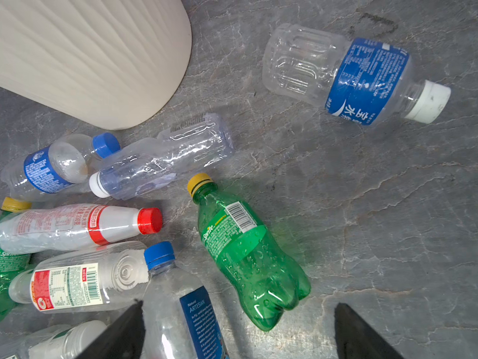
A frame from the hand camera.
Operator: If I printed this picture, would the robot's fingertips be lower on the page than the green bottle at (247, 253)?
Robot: yes
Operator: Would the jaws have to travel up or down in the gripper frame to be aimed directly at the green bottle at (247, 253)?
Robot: down
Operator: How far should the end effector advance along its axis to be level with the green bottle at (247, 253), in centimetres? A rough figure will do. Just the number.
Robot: 9
